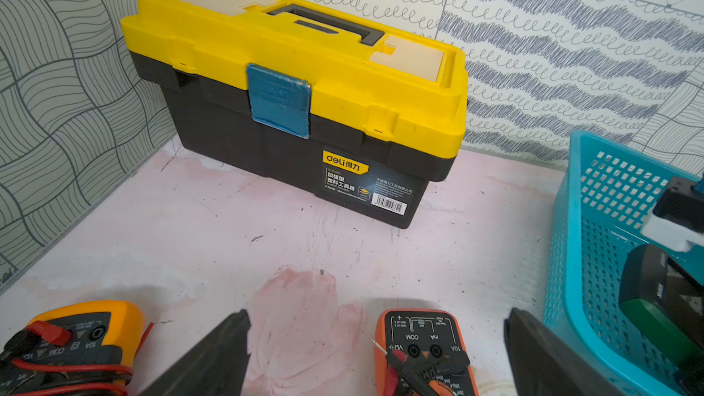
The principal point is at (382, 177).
Could you work out the 3D offset from the gripper's fingertips to the orange multimeter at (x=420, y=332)? Three numbers please, in inches, along the camera axes: x right, y up, z backward.
(1.4, -3.1, -5.5)
